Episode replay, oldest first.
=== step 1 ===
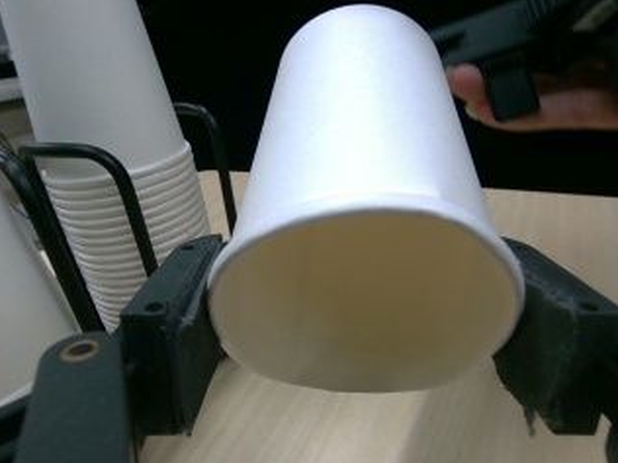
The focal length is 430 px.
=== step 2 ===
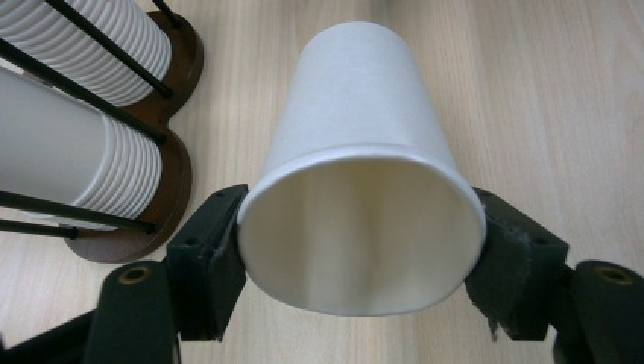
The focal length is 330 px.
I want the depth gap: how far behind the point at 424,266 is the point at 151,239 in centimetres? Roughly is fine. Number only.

13

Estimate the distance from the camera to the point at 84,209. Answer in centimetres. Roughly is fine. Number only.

17

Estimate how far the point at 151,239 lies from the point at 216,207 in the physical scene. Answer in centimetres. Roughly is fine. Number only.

16

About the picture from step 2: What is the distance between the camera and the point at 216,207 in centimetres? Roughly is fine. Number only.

8

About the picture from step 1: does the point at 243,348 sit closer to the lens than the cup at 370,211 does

No

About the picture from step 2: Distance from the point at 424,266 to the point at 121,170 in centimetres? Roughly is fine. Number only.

19

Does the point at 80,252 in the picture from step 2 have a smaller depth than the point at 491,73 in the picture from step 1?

No

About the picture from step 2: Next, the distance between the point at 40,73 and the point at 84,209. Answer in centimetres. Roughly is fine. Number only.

7

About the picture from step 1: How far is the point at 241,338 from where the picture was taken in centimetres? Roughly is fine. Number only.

8

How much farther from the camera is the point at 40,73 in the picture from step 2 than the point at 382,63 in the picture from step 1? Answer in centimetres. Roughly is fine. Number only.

7

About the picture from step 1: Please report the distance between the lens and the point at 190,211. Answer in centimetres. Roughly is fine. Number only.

23

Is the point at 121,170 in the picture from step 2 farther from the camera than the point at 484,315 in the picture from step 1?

Yes

